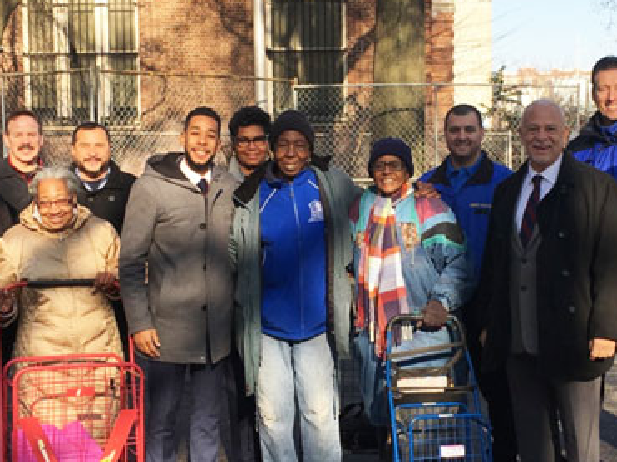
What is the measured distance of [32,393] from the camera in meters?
5.68

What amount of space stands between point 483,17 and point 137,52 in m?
22.1

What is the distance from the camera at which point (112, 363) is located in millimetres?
5542

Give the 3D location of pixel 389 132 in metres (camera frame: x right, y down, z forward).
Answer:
(1.10, -1.33, 14.95)

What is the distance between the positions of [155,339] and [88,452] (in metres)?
0.77

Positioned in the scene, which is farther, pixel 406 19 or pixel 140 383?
pixel 406 19

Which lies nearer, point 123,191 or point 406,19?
point 123,191

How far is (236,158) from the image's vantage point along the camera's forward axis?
6.44 metres

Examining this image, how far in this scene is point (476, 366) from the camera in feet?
20.6

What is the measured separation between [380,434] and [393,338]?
689 millimetres

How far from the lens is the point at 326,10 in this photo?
22677 millimetres

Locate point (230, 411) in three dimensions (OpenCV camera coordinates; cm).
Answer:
(-48, 112, 688)

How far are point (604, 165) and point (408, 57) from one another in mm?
9509

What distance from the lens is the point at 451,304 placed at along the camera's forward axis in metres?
5.92

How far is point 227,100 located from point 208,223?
55.1 ft

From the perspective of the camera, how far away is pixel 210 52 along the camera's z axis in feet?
75.7

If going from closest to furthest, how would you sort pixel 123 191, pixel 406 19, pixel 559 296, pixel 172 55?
pixel 559 296, pixel 123 191, pixel 406 19, pixel 172 55

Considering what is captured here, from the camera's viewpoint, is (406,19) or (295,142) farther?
(406,19)

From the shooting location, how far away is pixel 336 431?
6.24 metres

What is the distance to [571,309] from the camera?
544cm

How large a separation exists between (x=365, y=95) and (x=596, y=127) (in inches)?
632

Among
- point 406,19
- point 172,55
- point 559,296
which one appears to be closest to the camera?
point 559,296

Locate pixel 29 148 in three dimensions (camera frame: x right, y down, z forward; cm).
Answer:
(-175, -52, 712)
